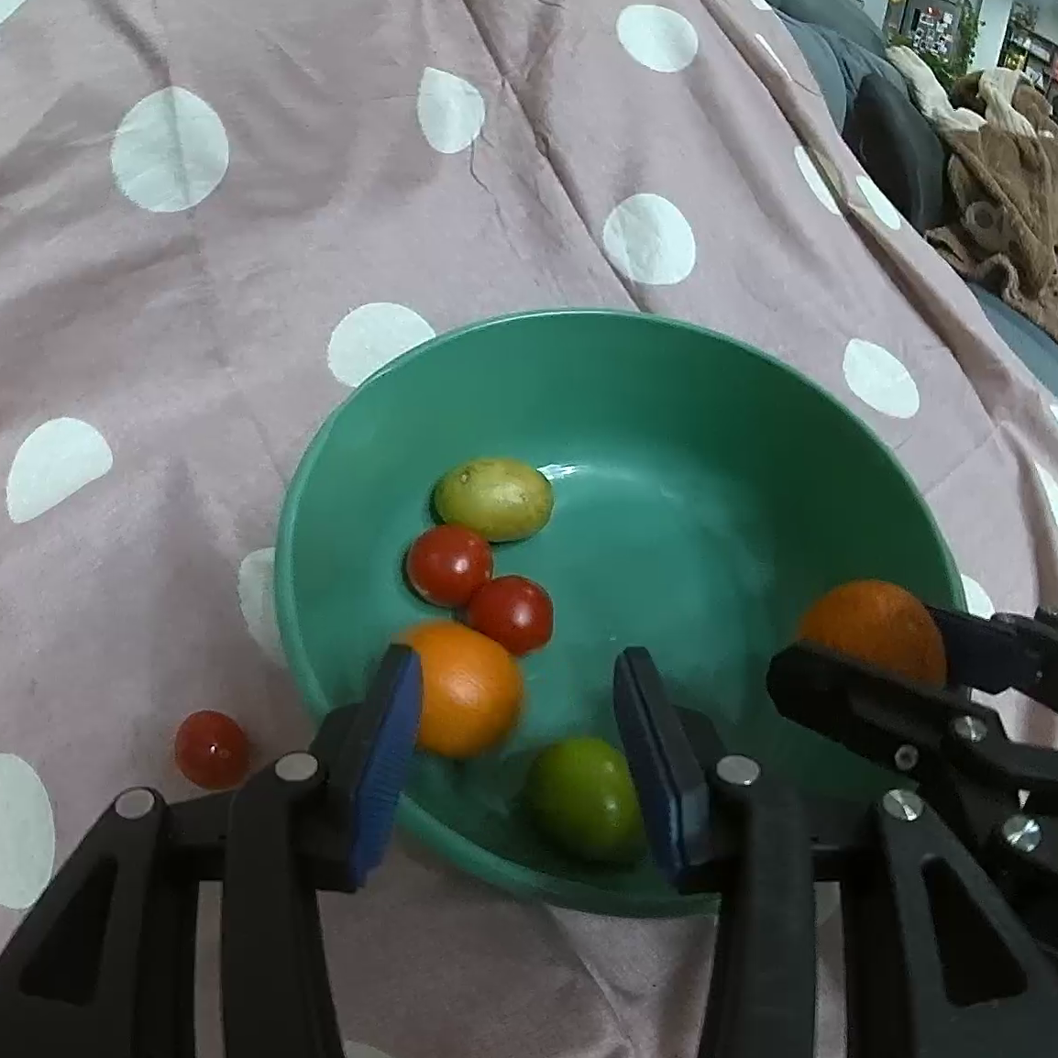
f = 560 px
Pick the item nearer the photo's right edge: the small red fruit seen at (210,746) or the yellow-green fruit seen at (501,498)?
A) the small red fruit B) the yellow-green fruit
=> B
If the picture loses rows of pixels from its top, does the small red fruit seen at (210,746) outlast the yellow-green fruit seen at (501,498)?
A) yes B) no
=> A
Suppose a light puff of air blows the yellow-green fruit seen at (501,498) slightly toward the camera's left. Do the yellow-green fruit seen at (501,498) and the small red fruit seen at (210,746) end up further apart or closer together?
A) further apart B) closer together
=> B
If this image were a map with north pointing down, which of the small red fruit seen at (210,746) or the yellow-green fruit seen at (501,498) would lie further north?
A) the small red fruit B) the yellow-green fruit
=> A
